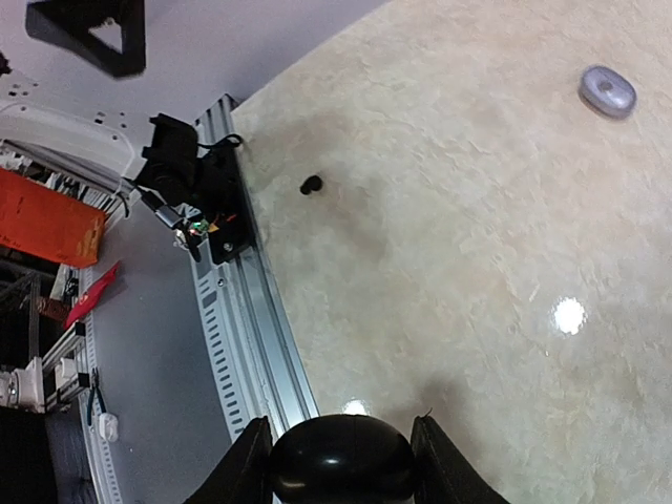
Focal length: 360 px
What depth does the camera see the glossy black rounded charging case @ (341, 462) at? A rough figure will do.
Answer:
7 cm
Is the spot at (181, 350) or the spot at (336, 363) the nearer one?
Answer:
the spot at (336, 363)
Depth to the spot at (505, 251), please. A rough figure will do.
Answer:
29 cm
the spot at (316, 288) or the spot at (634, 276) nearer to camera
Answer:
the spot at (634, 276)
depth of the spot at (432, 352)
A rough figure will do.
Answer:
30 cm
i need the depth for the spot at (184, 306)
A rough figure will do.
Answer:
47 cm
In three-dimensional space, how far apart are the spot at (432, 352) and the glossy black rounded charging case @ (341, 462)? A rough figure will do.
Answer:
24 cm
